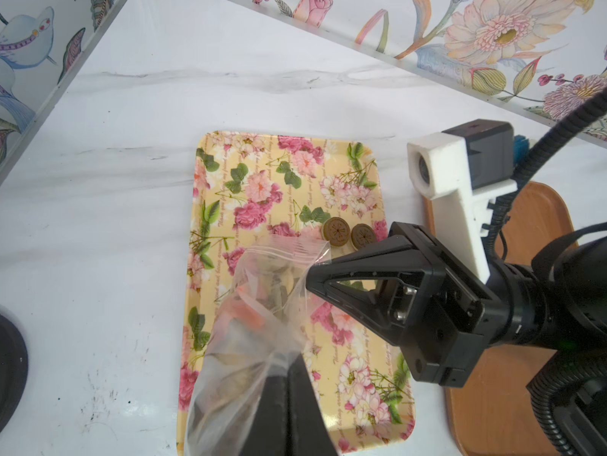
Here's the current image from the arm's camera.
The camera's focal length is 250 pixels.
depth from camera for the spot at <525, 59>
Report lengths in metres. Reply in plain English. Measured from the camera, the spot at <525, 59> is 0.396 m away.
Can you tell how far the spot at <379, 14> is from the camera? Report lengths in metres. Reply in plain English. The camera is separated from the spot at <379, 14> by 0.380 m.
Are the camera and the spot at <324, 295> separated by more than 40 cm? No.
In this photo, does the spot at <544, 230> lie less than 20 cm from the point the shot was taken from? No.
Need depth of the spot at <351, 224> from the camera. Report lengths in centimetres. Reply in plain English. The z-distance from the camera to the spot at <351, 224> is 29.8 cm.
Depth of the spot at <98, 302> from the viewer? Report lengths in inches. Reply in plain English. The distance from the camera to the spot at <98, 302> is 8.7 in.
